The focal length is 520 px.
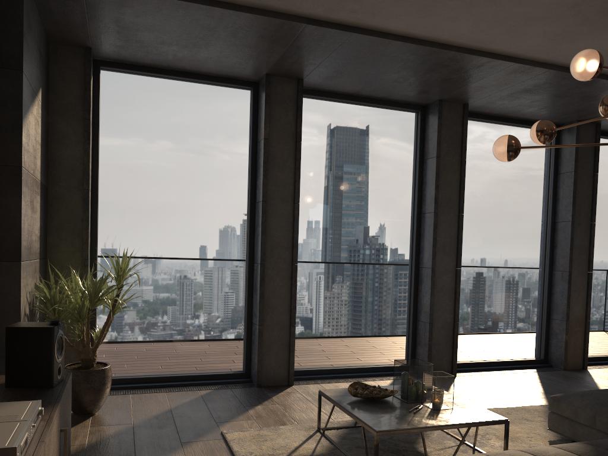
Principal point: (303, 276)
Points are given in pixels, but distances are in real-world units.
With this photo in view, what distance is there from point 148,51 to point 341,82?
1.83m

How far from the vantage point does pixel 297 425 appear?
3948 mm

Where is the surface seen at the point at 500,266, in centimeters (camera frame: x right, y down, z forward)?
(237, -11, 634)

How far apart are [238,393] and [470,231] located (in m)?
3.30

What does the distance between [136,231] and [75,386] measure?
1.61 metres

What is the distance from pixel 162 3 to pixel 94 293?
210 centimetres

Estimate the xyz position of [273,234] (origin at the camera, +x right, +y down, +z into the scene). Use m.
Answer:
(-0.30, -0.40, 5.10)

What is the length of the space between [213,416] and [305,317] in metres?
1.71

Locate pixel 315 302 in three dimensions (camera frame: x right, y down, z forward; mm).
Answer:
(123, 281, 5574)

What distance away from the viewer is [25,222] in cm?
347

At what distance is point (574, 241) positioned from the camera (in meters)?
6.35

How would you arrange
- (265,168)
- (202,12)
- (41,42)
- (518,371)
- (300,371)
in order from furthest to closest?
(518,371)
(300,371)
(265,168)
(41,42)
(202,12)

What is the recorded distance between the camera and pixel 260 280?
5056mm

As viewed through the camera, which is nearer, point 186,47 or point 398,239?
point 186,47

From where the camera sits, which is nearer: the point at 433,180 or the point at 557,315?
the point at 433,180

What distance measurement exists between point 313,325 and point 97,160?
8.70ft

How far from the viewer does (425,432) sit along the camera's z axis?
387 centimetres

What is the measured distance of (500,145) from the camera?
145 inches

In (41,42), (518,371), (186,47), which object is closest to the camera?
(41,42)

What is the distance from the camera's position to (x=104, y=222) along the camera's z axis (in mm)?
4847

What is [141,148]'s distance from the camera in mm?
4919

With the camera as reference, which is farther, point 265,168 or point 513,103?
point 513,103

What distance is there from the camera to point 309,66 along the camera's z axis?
4752mm
